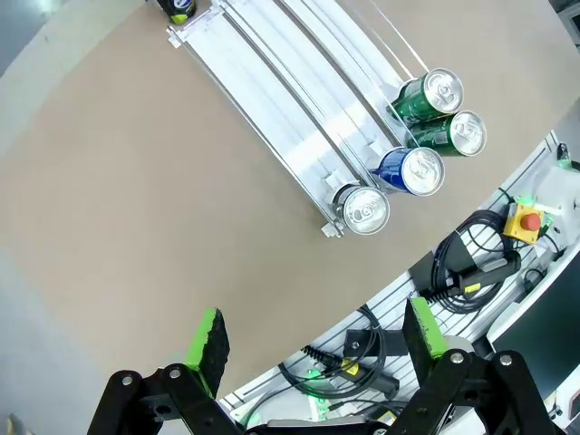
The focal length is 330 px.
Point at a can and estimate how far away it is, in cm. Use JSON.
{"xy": [413, 171], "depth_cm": 32.4}
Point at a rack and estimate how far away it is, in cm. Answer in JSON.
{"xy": [313, 85], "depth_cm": 43.7}
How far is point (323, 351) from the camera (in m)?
0.668
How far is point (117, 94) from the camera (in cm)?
42.8
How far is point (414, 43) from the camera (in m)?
0.436
